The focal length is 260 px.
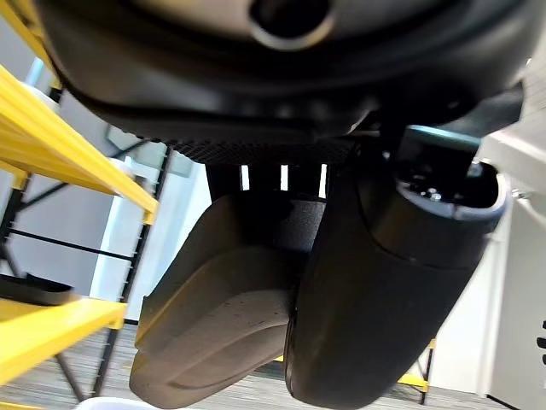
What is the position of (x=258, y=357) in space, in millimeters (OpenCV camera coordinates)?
(-15, 80, 148)

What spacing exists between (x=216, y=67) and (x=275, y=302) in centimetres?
8.6

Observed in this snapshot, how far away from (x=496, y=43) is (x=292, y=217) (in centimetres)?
7.9

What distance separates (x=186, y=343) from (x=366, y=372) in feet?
0.289

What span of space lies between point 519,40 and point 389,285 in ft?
0.181

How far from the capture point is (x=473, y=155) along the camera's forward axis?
57 millimetres

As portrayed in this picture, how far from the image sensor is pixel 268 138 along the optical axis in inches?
2.51

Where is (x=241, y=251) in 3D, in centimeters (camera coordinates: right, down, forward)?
(-1.8, 1.4, 10.8)

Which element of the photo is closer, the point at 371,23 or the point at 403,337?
the point at 371,23

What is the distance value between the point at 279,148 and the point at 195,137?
0.028 m

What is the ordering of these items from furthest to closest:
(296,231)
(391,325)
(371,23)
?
(296,231) > (391,325) > (371,23)

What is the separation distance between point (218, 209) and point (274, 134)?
65 mm

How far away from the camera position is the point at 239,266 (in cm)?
10.9

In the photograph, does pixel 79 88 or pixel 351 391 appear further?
pixel 351 391

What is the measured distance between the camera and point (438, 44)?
4.8cm

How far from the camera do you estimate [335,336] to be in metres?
0.079

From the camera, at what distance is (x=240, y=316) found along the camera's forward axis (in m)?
0.113

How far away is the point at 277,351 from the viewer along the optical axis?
148 millimetres

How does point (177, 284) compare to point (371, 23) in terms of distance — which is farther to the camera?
point (177, 284)

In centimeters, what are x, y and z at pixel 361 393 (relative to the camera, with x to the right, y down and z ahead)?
(2.8, 6.5, 9.6)

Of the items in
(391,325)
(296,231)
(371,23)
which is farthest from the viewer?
(296,231)

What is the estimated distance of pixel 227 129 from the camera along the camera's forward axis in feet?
0.198

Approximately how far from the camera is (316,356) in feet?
0.293
